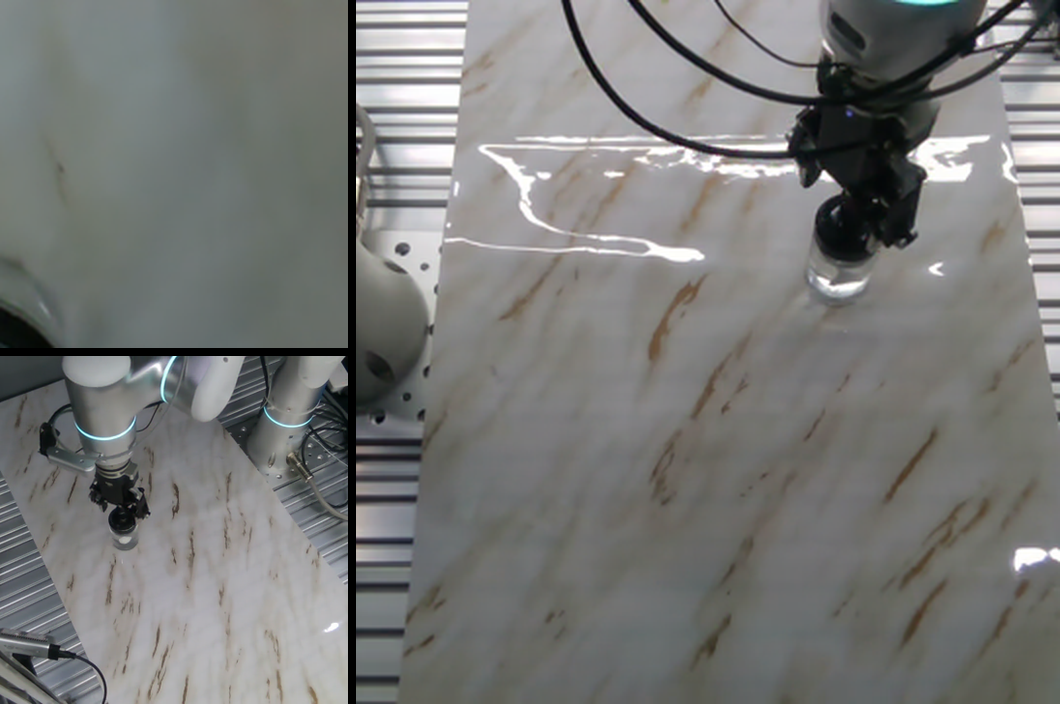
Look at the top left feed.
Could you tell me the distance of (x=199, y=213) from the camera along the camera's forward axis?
1.191 feet

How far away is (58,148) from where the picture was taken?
13.94 inches

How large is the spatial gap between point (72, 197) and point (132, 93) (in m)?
0.041

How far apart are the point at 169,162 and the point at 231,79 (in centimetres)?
3.5

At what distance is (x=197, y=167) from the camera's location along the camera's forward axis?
362 millimetres

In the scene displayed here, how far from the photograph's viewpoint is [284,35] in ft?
1.200

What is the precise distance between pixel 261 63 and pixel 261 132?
0.077ft

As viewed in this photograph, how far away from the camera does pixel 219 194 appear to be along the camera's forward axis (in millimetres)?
364

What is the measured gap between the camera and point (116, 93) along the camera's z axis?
0.357 m

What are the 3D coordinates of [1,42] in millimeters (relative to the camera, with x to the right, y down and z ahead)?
(-58, -45, 349)

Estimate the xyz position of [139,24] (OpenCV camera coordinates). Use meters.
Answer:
(-0.011, -0.051, 0.357)

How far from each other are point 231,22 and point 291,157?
0.165 ft

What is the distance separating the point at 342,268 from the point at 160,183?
0.067 metres

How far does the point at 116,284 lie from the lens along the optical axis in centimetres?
35.9

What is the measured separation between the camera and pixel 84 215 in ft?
1.169

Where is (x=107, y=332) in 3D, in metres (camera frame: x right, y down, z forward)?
(-0.023, 0.054, 0.359)

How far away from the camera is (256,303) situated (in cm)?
36.7

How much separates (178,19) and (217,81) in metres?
0.025
